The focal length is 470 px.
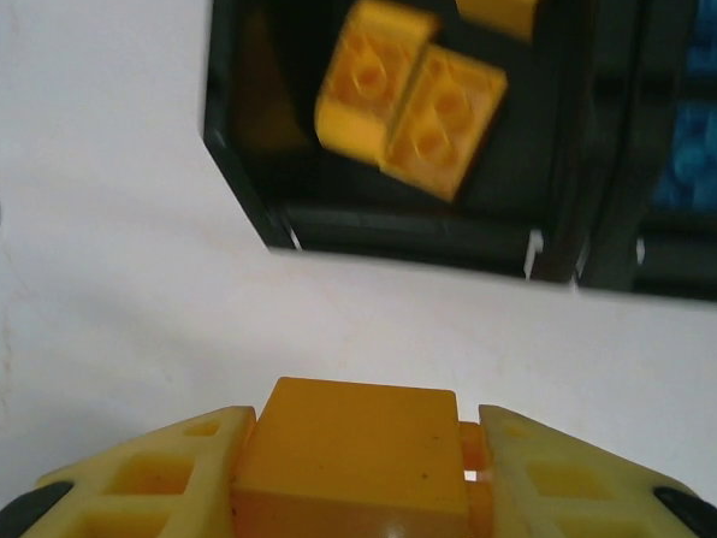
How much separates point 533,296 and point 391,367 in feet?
0.233

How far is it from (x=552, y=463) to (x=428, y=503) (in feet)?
0.065

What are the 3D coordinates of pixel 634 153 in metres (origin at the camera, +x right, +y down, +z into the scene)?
(0.066, -0.028, 0.112)

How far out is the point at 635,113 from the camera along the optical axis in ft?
0.364

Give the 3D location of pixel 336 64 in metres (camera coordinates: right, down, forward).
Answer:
(-0.009, -0.082, 0.189)

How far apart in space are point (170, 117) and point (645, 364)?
0.822ft

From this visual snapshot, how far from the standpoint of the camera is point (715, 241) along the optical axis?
0.141 metres

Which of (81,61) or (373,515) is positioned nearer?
(373,515)

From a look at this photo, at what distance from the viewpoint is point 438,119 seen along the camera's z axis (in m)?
0.181

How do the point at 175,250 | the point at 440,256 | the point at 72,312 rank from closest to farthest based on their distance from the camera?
the point at 440,256 < the point at 175,250 < the point at 72,312

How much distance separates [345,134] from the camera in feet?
0.638

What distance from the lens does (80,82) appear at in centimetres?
26.4

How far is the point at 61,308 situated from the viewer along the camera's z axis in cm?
28.5

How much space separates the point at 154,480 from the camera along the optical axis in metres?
0.067

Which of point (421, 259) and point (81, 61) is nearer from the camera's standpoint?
point (421, 259)

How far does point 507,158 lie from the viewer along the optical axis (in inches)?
7.58

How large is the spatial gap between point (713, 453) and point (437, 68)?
18.2 centimetres

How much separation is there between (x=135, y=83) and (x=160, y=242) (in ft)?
0.284

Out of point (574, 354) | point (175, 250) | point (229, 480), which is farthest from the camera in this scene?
point (175, 250)

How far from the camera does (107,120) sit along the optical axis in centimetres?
26.0

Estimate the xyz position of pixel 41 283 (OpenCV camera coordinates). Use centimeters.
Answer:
(-19.6, 0.9, 28.9)

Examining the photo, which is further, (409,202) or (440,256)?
(409,202)
